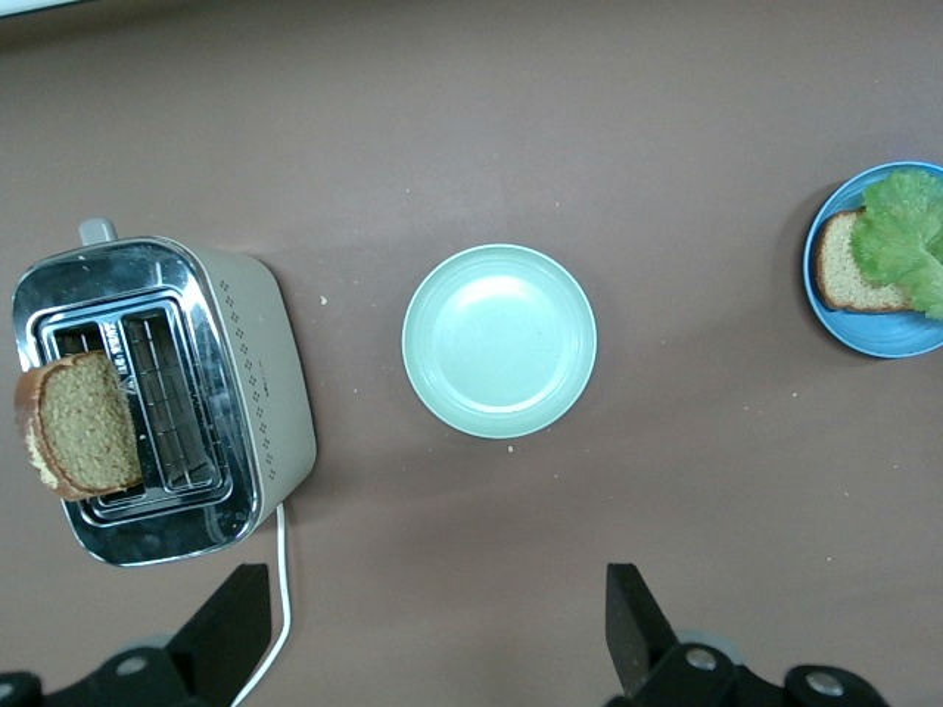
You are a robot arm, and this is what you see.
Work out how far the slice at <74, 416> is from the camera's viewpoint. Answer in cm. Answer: 40.4cm
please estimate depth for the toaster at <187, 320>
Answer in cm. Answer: 42.1cm
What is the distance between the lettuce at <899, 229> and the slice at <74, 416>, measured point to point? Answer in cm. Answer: 74.0cm
